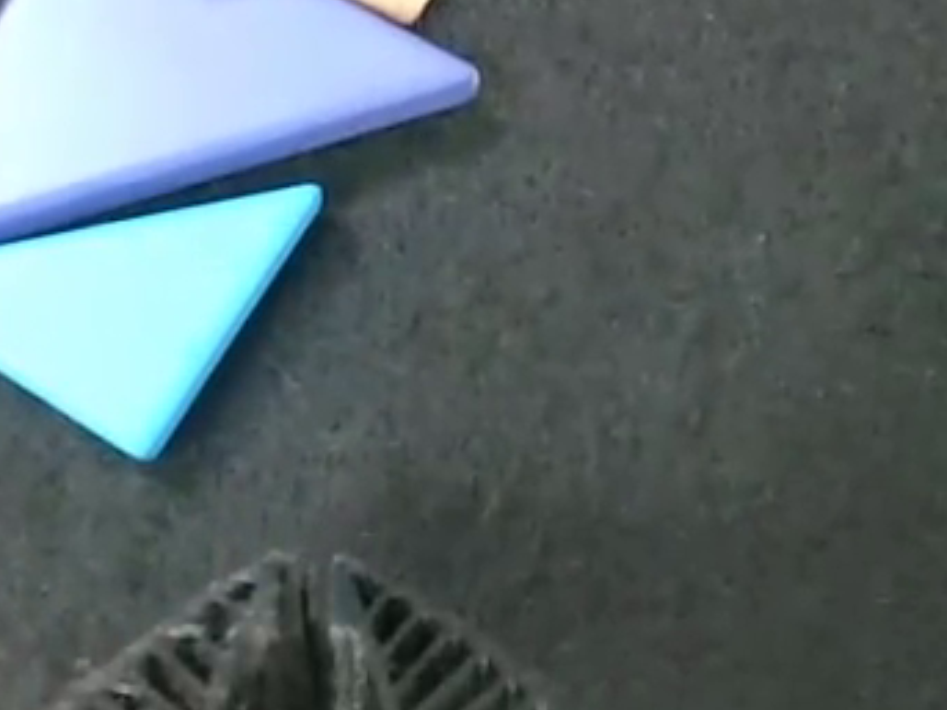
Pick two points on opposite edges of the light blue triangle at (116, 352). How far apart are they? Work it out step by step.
True span ≈ 2.5 cm
Opposite edges: (92, 228), (138, 458)
Span in the image = sqrt((138 - 92)^2 + (458 - 228)^2) = 235 px
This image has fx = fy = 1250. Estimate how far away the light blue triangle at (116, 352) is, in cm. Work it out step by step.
Distance from the camera = focal length * true span / span in the image = 1250 * 2.5 / 235 = 13.3 cm
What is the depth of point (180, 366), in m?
0.135
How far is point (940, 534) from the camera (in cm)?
14.5
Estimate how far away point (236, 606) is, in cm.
12.2
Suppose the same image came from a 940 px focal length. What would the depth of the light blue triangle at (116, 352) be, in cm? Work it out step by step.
Distance from the camera = focal length * true span / span in the image = 940 * 2.5 / 235 = 10.0 cm
